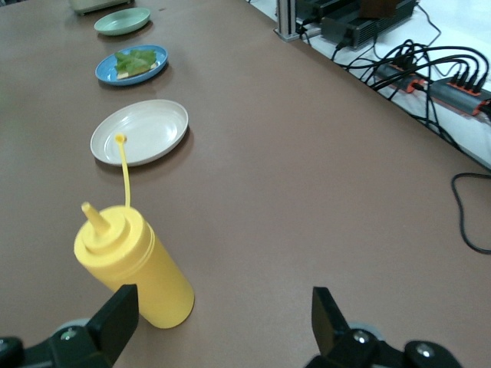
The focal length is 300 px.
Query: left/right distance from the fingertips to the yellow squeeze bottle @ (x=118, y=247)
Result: left by 9.3 centimetres
